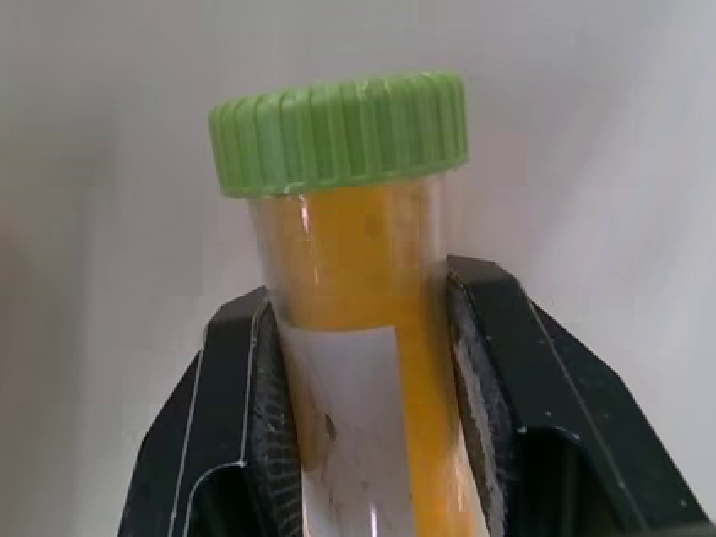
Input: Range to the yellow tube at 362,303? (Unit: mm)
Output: 84
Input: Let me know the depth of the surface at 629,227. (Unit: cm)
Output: 11.0
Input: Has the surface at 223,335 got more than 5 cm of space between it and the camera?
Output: Yes.
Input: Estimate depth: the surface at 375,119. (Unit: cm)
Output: 7.8
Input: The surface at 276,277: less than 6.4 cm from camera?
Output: No.
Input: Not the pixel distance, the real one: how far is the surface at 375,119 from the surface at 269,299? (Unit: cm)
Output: 3.1
